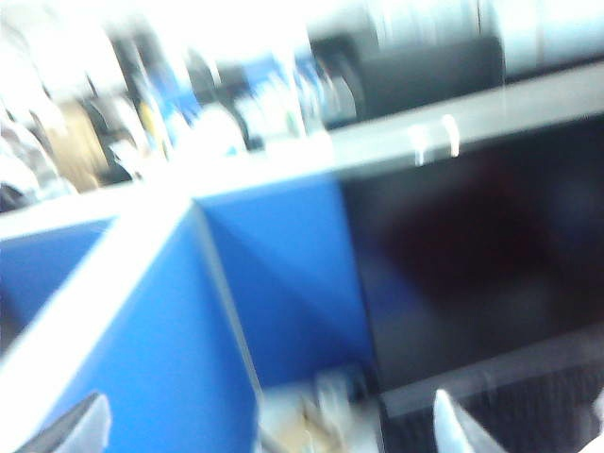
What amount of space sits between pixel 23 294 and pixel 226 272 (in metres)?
0.360

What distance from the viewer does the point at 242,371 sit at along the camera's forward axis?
81.6 centimetres

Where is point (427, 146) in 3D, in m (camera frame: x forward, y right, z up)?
(0.499, 0.137, 0.094)

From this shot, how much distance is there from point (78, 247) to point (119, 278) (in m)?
0.322

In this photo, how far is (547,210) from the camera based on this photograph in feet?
1.783

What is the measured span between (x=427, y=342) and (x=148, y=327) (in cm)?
36.5

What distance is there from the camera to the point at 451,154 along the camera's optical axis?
0.501 m

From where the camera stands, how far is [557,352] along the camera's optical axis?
633mm

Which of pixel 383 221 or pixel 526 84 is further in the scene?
pixel 526 84

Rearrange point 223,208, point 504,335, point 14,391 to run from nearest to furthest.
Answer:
point 14,391
point 504,335
point 223,208

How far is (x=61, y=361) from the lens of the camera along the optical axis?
34.8cm

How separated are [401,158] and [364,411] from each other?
1.667 feet

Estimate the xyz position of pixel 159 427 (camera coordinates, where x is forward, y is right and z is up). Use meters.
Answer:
(0.467, -0.164, -0.216)

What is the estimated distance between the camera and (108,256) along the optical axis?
0.546m

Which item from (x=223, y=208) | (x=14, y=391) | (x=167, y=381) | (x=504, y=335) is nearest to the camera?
(x=14, y=391)

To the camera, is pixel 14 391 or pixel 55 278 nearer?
pixel 14 391

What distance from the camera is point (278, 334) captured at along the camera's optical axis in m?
0.837

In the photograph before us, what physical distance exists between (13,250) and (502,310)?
0.780 meters

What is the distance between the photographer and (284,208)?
0.727 metres

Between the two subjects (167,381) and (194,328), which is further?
(194,328)

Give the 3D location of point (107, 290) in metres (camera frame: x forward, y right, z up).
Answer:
(0.451, -0.213, -0.066)

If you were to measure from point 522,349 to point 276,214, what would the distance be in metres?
0.428

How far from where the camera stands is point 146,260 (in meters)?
0.523
